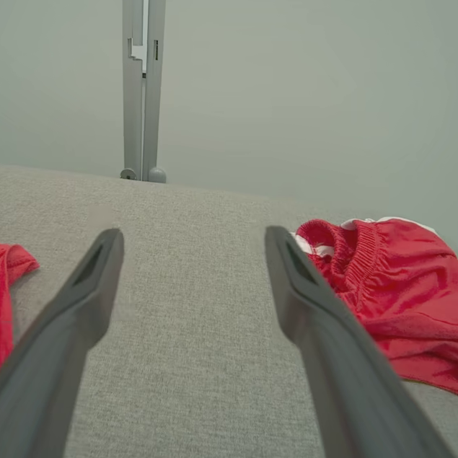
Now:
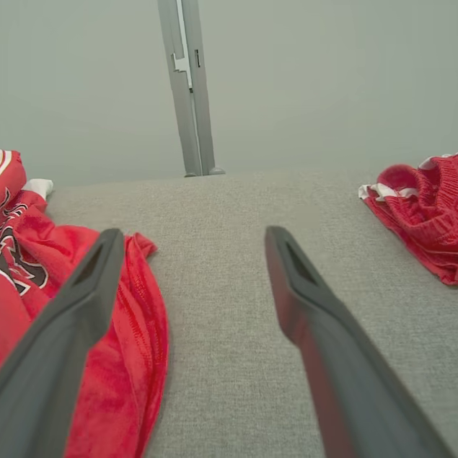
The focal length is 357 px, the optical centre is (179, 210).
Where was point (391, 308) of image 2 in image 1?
[272, 388]
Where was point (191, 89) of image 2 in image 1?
[144, 74]
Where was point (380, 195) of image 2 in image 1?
[296, 248]
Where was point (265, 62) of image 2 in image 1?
[224, 71]
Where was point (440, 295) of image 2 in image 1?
hidden
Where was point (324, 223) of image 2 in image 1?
[233, 268]
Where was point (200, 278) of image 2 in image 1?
hidden
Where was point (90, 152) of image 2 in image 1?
[22, 123]
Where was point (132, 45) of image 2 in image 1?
[87, 18]
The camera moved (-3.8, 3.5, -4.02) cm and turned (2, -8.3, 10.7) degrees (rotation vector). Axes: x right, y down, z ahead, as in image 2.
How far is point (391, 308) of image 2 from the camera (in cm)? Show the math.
Match in image 1: (272, 388)
Lens distortion: small
Without the rotation = (272, 388) rotated by (-2, 8.3, -10.7) degrees = (368, 388)
Disparity in y = 388 - 308 = 80 px
Pixels from centre = 388 - 210 = 178 px
Depth = (focal length × move down - pixels from centre × move ahead) / disparity = (357 × 3.5 - 178 × (-4.02)) / 80 = (1249.5 - (-715.56)) / 80 = 1965.06 / 80 = 24.6 cm
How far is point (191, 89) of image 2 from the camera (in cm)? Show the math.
Match in image 1: (144, 74)
Lens distortion: small
Without the rotation = (144, 74) rotated by (-2, 8.3, -10.7) degrees = (173, 93)
Disparity in x = 173 - 191 = -18 px
Pixels from centre = 173 - 179 = -6 px
Depth = (focal length × move right - pixels from centre × move ahead) / disparity = (357 × (-3.8) - (-6) × (-4.02)) / (-18) = (-1356.6 - 24.12) / (-18) = -1380.72 / (-18) = 76.7 cm
